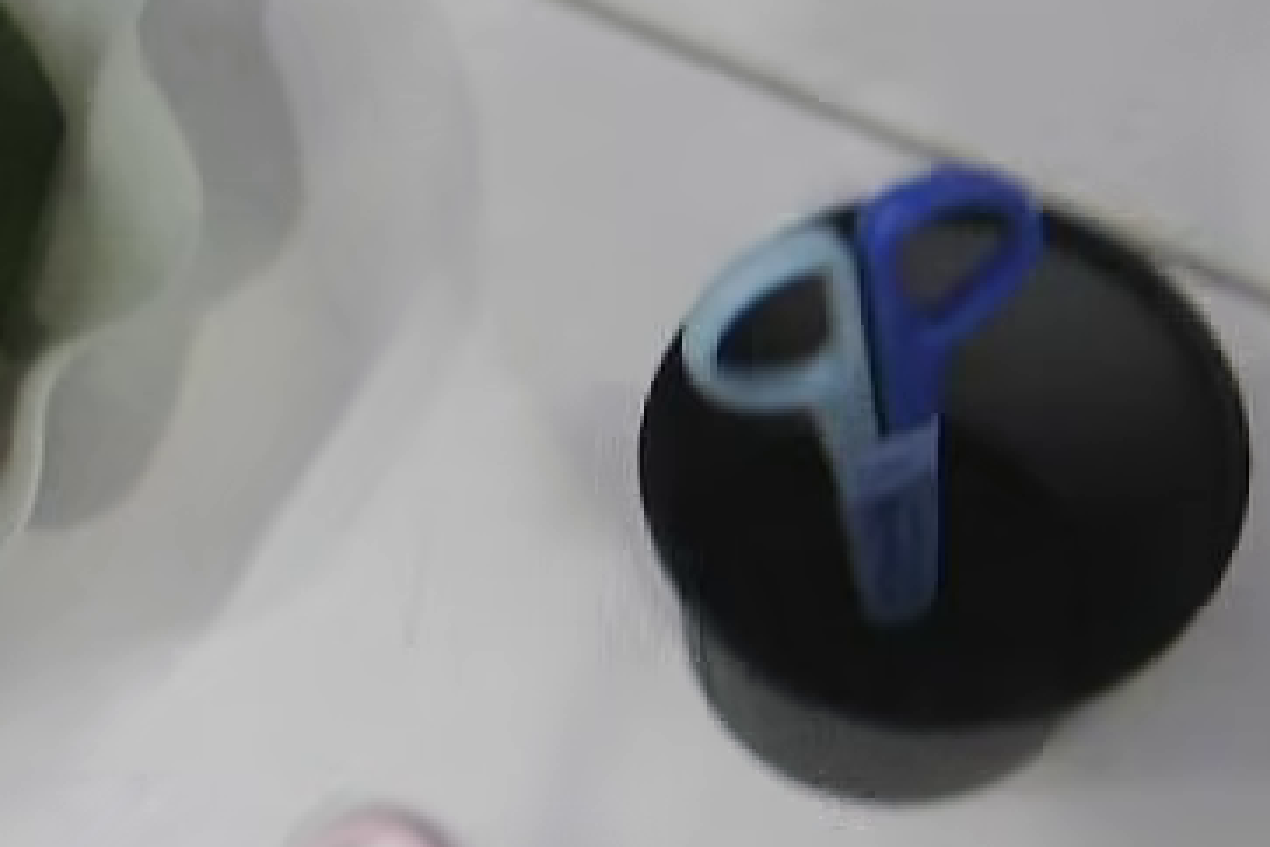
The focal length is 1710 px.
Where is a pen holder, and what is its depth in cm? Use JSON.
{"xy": [1093, 411], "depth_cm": 27.4}
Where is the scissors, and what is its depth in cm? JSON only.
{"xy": [869, 386], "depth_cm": 25.8}
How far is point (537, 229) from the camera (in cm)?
37.1
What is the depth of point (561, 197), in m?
0.371
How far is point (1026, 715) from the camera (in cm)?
23.3
